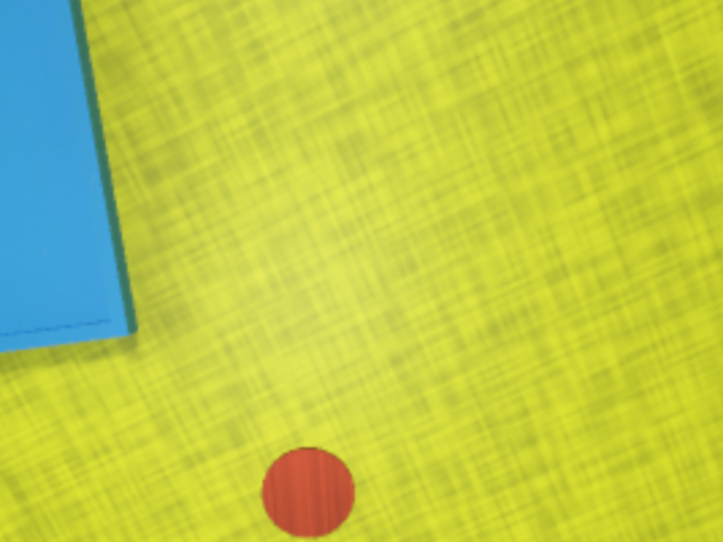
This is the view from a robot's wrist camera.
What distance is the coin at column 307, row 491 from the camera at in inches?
8 inches

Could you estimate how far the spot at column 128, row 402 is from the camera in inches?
8 inches

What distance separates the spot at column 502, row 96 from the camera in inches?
8 inches

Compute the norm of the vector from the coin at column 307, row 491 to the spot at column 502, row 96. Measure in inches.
4 inches

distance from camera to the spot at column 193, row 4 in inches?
8 inches

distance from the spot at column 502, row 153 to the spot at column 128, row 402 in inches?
5 inches

